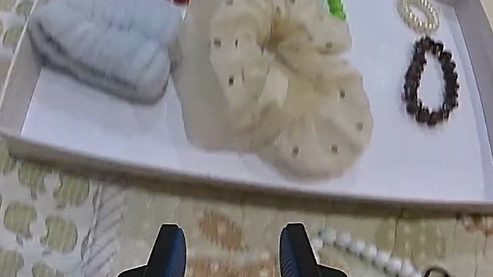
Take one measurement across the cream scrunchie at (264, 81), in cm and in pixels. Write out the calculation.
Actual span ≈ 10.1 cm
Edges: (182, 108), (350, 64)
Span in pixels = √((350 − 182)² + (108 − 64)²) = 174 px
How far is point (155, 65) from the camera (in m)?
0.207
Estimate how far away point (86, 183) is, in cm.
20.4
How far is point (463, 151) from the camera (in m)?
0.266
